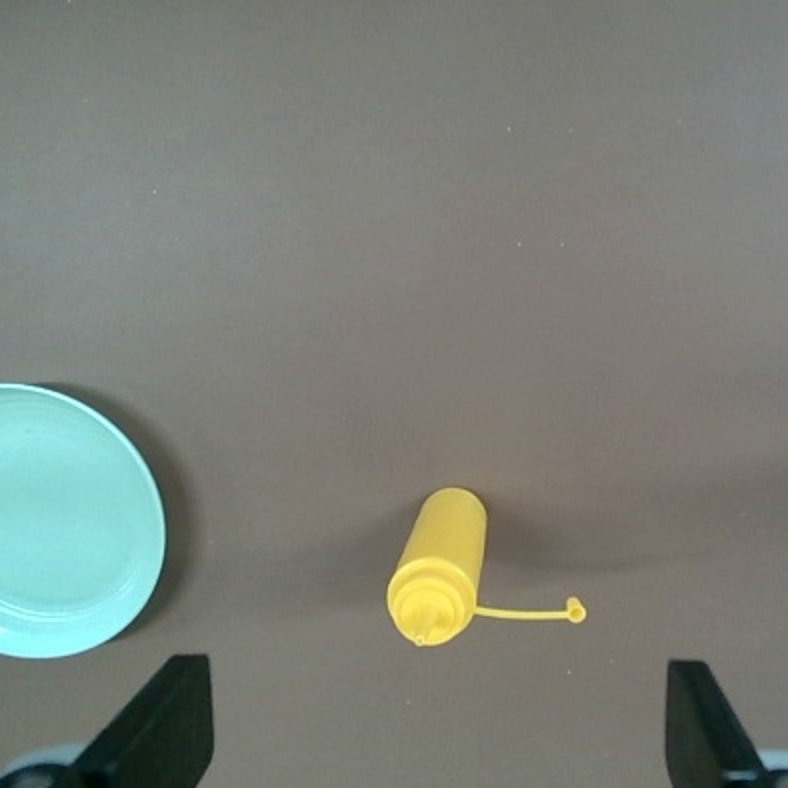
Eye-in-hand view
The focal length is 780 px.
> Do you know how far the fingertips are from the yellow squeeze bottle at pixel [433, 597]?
0.244 m.
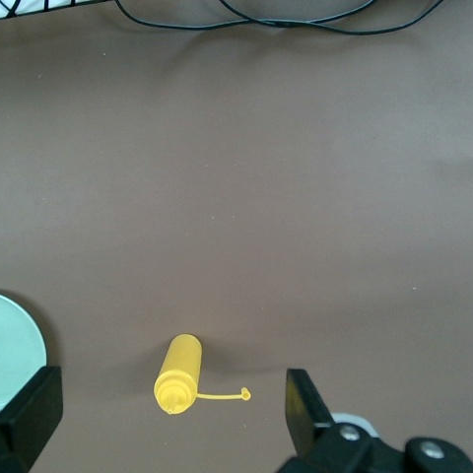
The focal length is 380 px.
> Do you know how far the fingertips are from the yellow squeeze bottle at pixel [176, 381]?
0.266 m.
